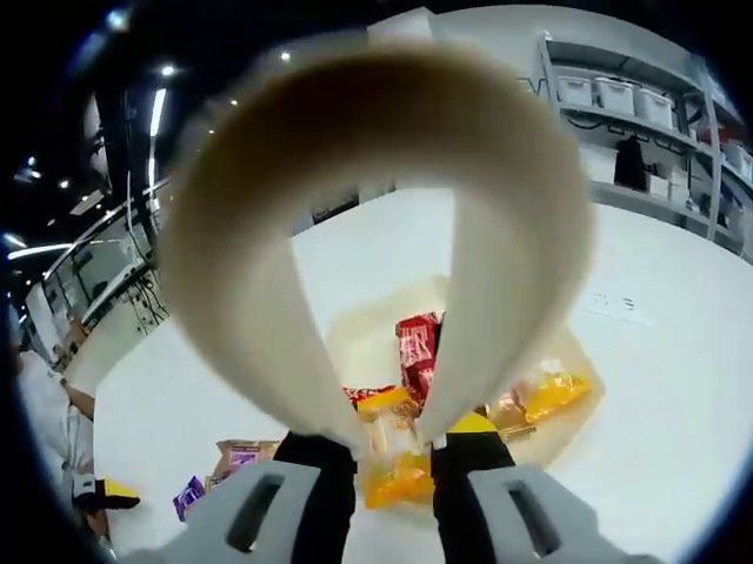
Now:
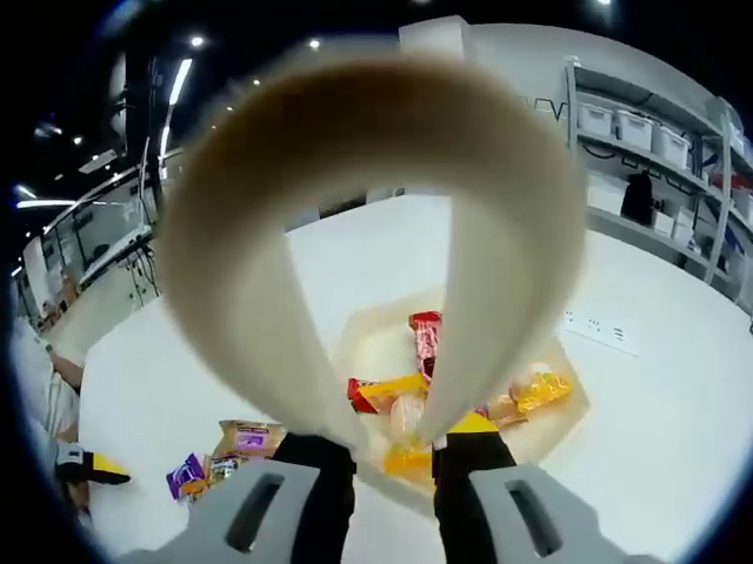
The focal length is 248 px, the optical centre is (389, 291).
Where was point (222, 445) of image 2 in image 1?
[221, 465]
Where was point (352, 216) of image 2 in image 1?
[345, 218]
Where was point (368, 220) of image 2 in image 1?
[361, 220]
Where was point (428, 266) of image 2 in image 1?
[421, 259]
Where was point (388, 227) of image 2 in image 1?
[380, 225]
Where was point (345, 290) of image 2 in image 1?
[336, 295]
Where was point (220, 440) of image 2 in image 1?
[219, 460]
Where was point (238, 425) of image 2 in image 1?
[232, 445]
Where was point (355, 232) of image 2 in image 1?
[347, 234]
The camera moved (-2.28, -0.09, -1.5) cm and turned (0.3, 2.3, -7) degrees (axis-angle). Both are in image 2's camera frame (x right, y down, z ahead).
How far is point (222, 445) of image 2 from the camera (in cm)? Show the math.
In image 1: (221, 465)
Lens distortion: too large to triangulate
Depth by eye ≈ 13.2 cm
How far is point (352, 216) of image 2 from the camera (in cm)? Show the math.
In image 1: (345, 218)
Lens distortion: small
With the camera's turn undone = (345, 218) rotated by (-0.3, -2.3, 7) degrees = (344, 213)
Shift in x = 344 - 352 = -8 px, too small to triangulate
Depth by eye ≈ 66.1 cm
